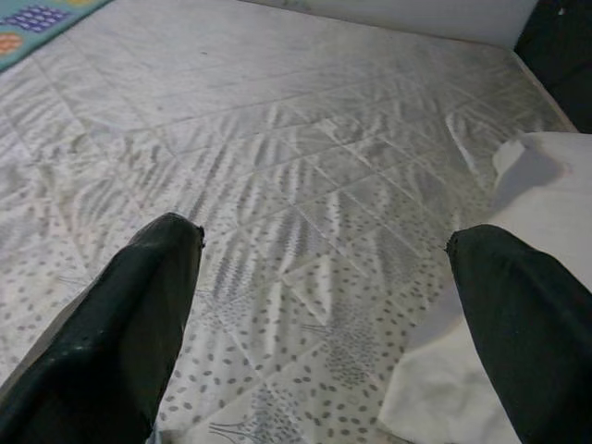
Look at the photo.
<question>is point column 243, row 214 closer than 44 in to the camera</question>
<answer>Yes.</answer>
<question>is point column 159, row 170 closer than 50 in to the camera</question>
<answer>Yes.</answer>
<question>is point column 545, row 332 closer than 6 in to the camera</question>
<answer>Yes.</answer>
<question>is point column 163, row 90 closer than 60 in to the camera</question>
<answer>Yes.</answer>
<question>is point column 339, row 52 closer than 60 in to the camera</question>
<answer>Yes.</answer>
<question>is point column 106, row 181 closer than 10 in to the camera</question>
<answer>No.</answer>
<question>Find the distance between point column 43, row 243 and the camera.</question>
<answer>About 19.0 in.</answer>
